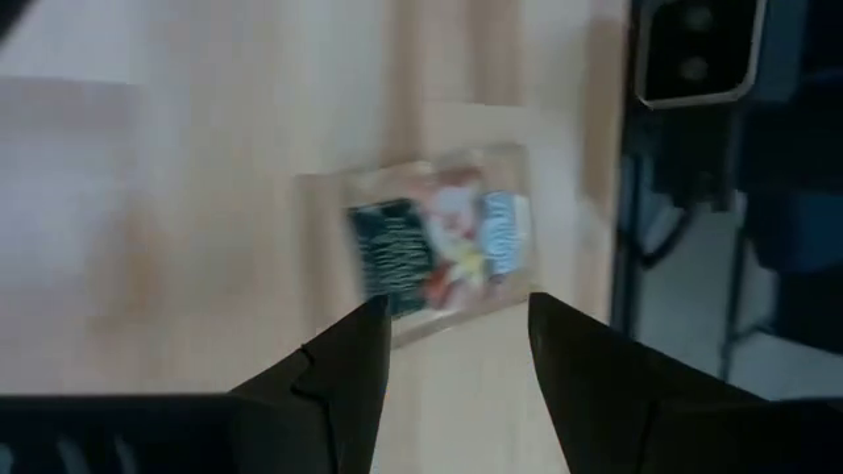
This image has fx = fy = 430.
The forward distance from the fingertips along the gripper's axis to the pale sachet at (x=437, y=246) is 0.058 m.
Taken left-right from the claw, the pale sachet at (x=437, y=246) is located 0.005 m to the left.
